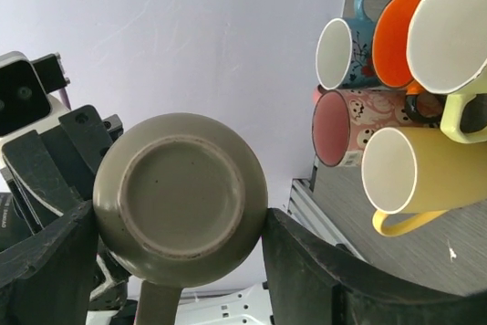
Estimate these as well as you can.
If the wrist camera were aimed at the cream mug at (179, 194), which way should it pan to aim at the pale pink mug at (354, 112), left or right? right
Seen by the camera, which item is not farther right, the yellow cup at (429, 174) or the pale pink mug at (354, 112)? the pale pink mug
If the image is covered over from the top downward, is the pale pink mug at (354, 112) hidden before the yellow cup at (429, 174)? yes
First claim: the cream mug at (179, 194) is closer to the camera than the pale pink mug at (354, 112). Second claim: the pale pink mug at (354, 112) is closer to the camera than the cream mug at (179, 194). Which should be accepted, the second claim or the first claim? the first claim
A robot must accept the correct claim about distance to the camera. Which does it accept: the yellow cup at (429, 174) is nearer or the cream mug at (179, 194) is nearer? the cream mug is nearer
